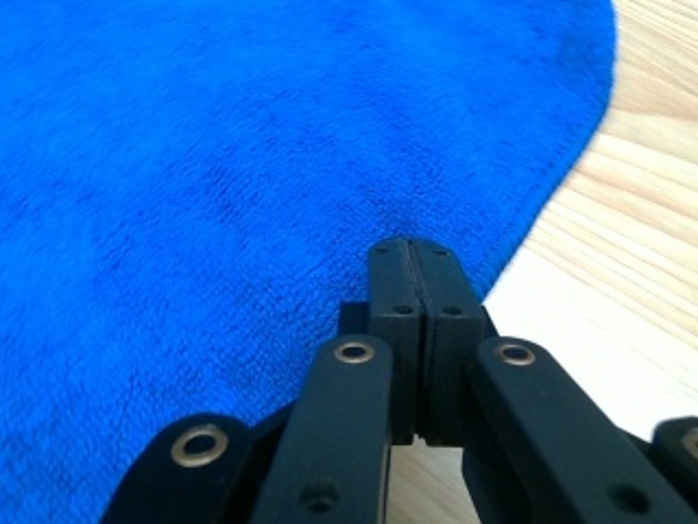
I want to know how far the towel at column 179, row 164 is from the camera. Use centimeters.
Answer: 13.1 cm.
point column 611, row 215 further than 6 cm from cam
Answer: yep
